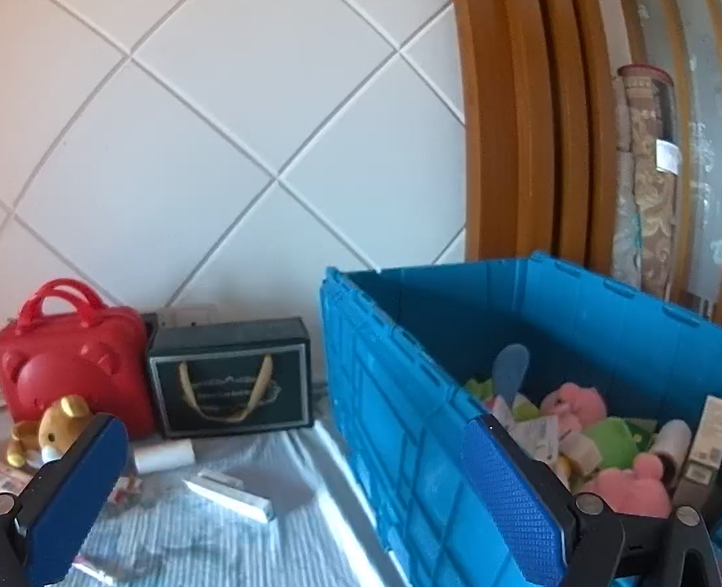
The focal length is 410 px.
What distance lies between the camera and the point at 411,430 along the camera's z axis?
0.293 meters

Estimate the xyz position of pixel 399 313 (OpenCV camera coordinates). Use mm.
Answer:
(61, 32, 644)

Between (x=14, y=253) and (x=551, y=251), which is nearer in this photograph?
(x=14, y=253)

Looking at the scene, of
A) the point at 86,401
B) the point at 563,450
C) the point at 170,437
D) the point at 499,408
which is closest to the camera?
the point at 563,450

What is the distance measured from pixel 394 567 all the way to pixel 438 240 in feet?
2.441

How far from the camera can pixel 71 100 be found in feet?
2.008

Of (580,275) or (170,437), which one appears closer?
(580,275)

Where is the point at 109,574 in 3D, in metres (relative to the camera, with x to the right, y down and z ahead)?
(-0.292, 0.352, 0.341)

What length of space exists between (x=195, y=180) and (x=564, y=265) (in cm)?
71.1

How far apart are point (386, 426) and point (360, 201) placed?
0.627 meters

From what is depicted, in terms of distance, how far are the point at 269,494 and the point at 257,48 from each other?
0.834 meters

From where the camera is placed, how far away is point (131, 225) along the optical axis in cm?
73.5

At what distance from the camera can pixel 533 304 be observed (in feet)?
2.271

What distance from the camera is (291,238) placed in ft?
2.826

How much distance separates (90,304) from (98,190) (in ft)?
0.945

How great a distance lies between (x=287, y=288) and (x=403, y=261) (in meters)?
0.282

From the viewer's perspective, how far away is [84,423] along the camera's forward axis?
0.484m

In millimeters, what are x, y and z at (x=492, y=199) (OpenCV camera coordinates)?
(301, -209, 875)

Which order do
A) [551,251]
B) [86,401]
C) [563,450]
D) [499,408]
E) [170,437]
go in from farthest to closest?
[551,251]
[170,437]
[86,401]
[499,408]
[563,450]

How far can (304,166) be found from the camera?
0.828 meters

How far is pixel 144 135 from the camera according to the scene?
695mm

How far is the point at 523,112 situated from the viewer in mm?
822

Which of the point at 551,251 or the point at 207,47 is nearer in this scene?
the point at 207,47
